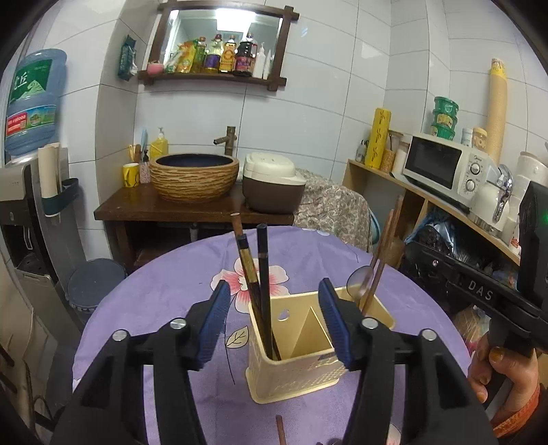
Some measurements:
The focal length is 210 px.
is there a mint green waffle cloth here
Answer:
No.
